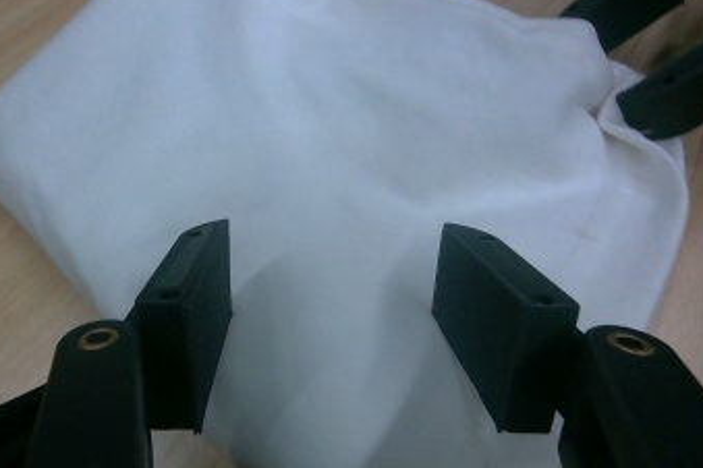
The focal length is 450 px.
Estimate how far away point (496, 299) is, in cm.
7.6
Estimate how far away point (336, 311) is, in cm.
10.8
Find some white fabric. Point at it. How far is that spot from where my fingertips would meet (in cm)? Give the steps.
Where the fingertips would meet: pixel (328, 249), depth: about 11.4 cm
White fabric: pixel (343, 110), depth: about 15.7 cm
Forward = object depth - fingertip depth = 15.7 - 11.4 = 4.3 cm
Right of the fingertips: about 0.9 cm
Down from the fingertips: about -4.6 cm
Total distance = sqrt(forward^2 + right^2 + down^2) = sqrt(4.3^2 + 0.9^2 + (-4.6)^2) = 6.4 cm
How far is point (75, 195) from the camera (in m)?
0.136
